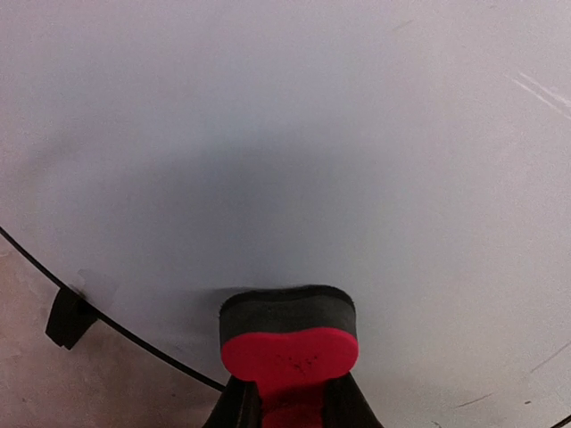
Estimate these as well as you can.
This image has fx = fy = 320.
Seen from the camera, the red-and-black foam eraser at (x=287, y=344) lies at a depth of 6.9 cm.
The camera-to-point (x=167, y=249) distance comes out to 8.4 cm.
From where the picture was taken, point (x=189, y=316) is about 9.1 cm away.
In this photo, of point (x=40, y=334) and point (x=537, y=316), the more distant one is point (x=40, y=334).
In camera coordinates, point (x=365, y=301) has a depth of 8.2 cm.
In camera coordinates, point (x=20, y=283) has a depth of 15.5 cm.
